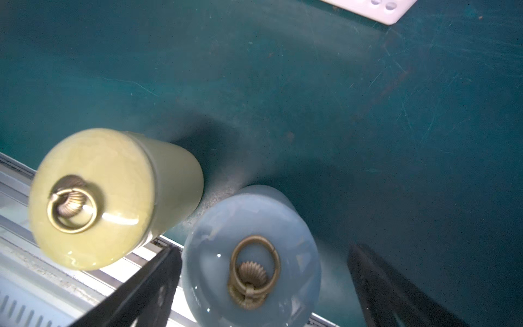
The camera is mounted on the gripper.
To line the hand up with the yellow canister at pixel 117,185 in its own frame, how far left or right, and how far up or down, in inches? 3.4 inches to the left, then 1.0 inches up
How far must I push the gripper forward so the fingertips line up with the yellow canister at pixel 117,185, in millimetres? 28 millimetres
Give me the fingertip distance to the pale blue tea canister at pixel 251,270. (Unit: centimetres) 0.7 centimetres
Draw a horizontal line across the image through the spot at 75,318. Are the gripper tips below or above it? above
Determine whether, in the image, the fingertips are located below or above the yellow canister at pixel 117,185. below
